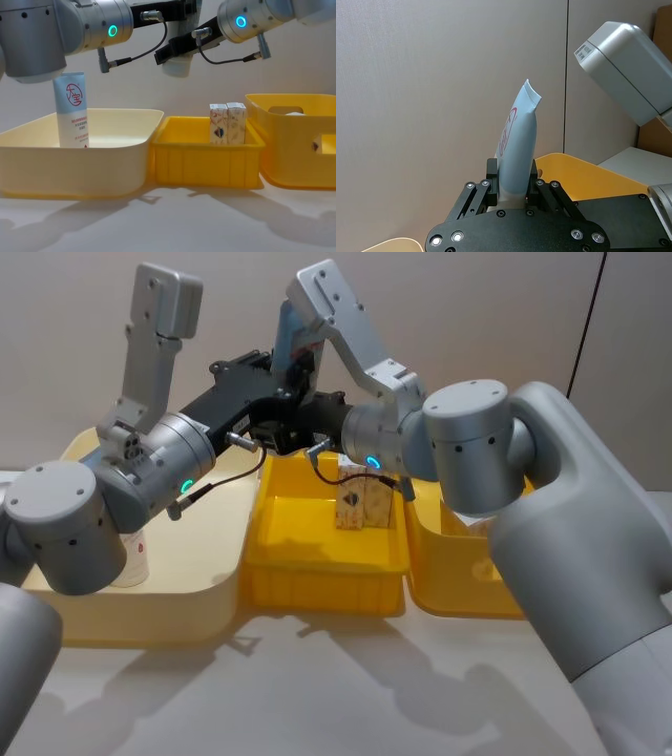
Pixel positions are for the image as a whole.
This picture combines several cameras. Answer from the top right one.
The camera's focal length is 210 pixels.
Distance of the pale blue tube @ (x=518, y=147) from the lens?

It's about 14.2 centimeters away.

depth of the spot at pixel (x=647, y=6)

The camera is 69.6 centimeters from the spot at pixel (x=647, y=6).

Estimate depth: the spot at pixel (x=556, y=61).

Around 50.9 centimeters.

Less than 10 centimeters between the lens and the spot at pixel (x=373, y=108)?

Nope

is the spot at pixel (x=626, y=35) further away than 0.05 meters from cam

Yep

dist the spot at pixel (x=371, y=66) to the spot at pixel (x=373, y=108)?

Looks like 6.0 centimeters.

